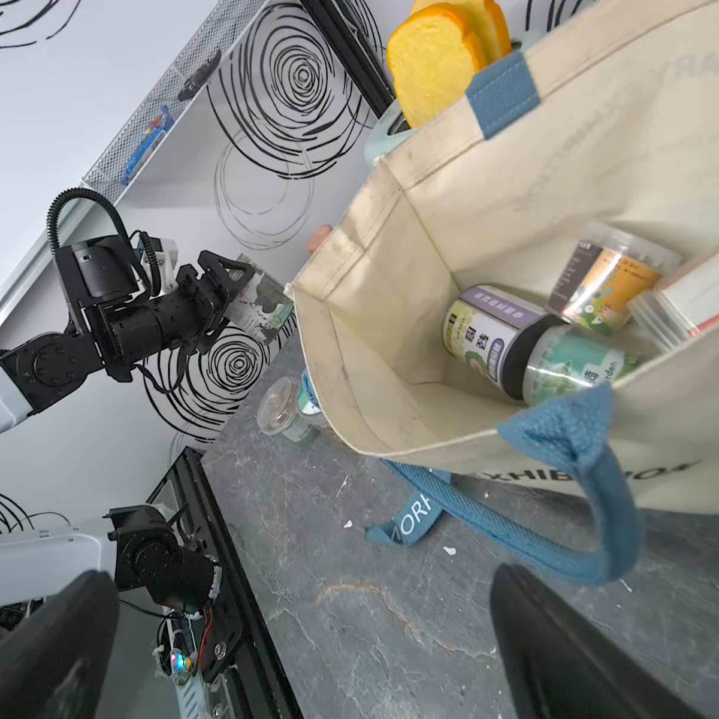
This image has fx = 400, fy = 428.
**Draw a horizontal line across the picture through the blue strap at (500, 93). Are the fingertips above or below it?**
below

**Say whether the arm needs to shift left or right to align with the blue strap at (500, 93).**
right

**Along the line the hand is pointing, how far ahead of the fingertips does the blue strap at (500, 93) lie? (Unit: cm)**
25.3

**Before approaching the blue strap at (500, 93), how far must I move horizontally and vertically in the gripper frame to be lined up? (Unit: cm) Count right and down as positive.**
[13.0, -11.6]

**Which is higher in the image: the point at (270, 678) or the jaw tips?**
the jaw tips

